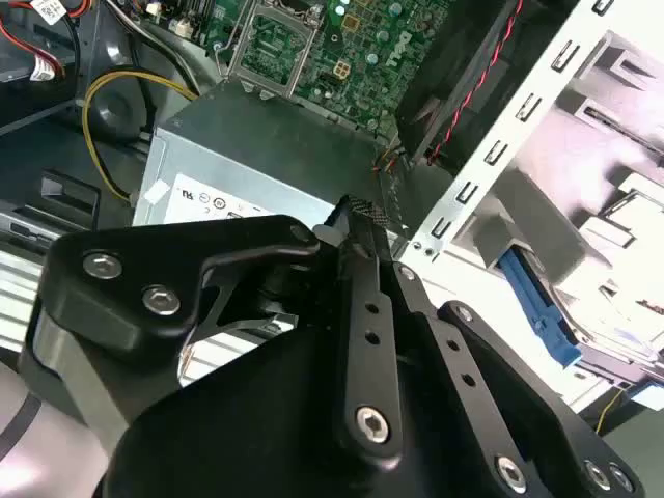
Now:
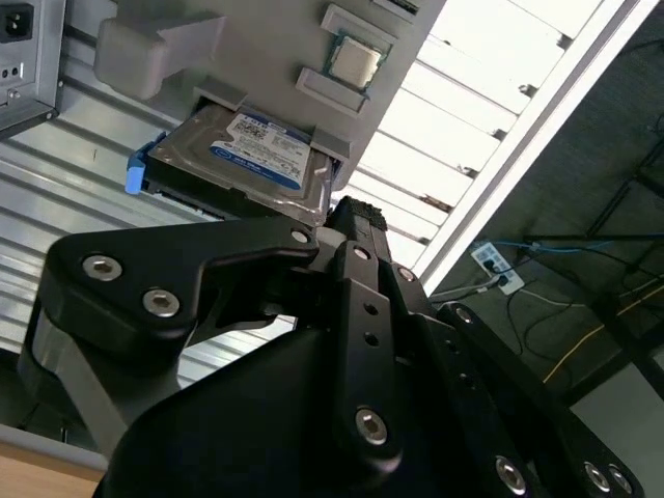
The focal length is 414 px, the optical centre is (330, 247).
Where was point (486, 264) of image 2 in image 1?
hidden
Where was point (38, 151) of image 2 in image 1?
hidden
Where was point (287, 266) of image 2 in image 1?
on the gripper
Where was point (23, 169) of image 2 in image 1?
hidden
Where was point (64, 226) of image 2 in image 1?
hidden
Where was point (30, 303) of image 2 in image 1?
hidden
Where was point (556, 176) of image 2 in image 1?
hidden
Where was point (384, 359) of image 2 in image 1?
on the gripper
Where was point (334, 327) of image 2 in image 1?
on the gripper
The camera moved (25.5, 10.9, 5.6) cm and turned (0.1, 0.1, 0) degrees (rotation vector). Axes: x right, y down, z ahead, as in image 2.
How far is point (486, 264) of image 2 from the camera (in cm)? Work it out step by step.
In image 1: hidden, so can't triangulate
Estimated depth: about 139.0 cm
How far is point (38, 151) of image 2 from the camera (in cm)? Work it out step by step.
In image 1: hidden, so can't triangulate
Estimated depth: about 37.8 cm
